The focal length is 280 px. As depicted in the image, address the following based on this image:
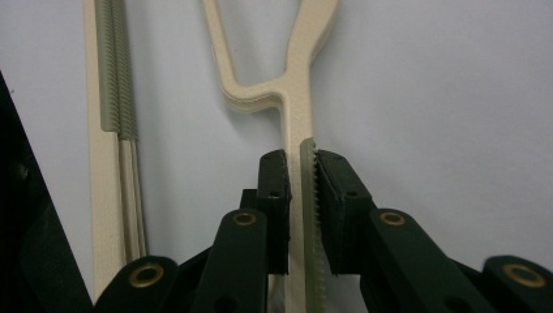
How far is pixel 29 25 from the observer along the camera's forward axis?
16.2 cm

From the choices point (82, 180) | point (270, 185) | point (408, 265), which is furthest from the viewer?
point (82, 180)

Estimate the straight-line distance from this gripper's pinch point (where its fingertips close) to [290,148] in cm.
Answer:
1.9

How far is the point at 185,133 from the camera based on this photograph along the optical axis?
13.1 cm

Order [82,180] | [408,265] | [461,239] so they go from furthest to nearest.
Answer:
1. [82,180]
2. [461,239]
3. [408,265]

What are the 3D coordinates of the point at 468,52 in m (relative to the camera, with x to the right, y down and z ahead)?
(0.089, -0.048, 0.130)

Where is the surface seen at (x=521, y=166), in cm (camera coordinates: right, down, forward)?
(9.8, 0.4, 11.2)

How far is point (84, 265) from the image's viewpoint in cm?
11.7

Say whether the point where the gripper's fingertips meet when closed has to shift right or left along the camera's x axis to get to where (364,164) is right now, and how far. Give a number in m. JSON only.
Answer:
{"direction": "right", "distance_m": 0.028}

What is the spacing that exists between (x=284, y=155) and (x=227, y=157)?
3.8 centimetres

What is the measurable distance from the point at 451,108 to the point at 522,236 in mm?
56

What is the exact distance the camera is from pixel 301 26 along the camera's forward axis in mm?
115

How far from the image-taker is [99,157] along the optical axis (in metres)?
0.100

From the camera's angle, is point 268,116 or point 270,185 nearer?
point 270,185

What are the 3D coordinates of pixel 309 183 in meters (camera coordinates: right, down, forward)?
(0.011, 0.009, 0.091)

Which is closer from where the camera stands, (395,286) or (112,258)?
(395,286)

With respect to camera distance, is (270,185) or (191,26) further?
(191,26)

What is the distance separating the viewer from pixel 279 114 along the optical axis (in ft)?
0.378

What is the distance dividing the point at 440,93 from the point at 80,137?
16.9 cm

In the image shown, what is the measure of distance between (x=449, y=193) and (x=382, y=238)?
2.64 inches

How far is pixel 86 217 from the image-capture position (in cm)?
12.4

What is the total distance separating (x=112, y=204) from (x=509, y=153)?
0.152 meters

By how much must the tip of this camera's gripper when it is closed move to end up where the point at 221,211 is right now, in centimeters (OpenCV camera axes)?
(-3.2, 1.7, 0.5)

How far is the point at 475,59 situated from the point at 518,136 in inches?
1.55

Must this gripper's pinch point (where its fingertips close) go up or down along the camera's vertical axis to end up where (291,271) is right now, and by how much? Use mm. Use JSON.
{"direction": "down", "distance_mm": 27}

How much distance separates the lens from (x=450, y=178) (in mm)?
114

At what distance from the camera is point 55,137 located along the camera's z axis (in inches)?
5.42
